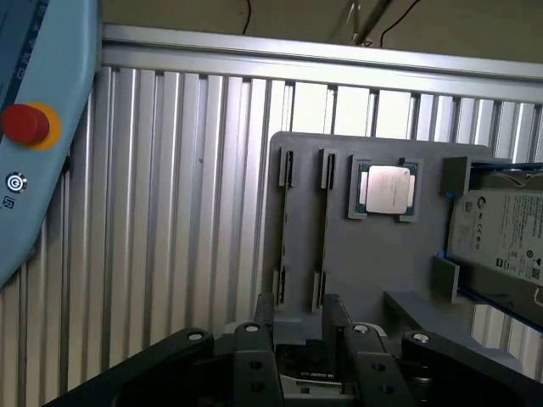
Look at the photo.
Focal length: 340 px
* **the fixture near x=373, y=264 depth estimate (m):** 0.316
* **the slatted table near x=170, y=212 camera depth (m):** 0.316
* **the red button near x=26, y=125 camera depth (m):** 0.246
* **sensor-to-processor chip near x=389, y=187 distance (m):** 0.298
